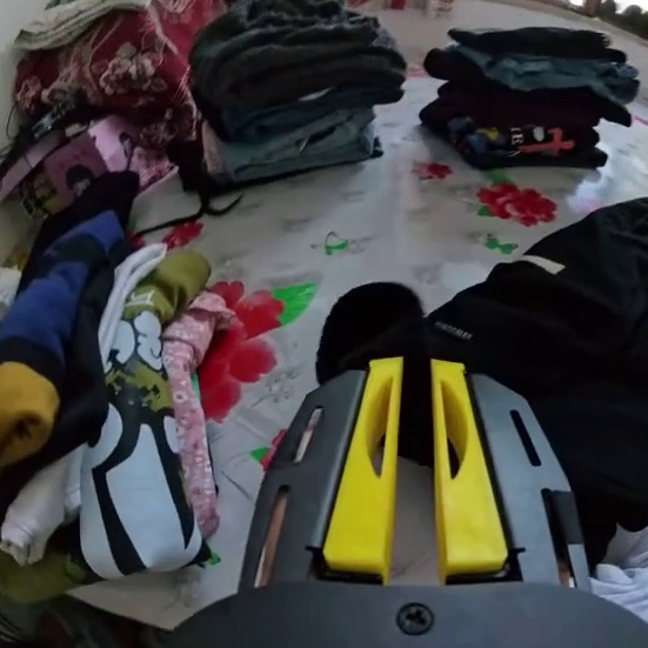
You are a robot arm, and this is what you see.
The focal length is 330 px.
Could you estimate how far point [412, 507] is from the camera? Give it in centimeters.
I'd say 27.4 centimeters.
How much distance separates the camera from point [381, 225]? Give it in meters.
Somewhere near 0.539 meters.
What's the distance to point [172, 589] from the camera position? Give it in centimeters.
I'd say 26.7 centimeters.
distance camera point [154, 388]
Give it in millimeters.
287 millimeters.
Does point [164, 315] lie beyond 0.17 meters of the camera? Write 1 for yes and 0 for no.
1
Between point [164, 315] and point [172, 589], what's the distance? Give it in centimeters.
About 28.7 centimeters, straight-line.
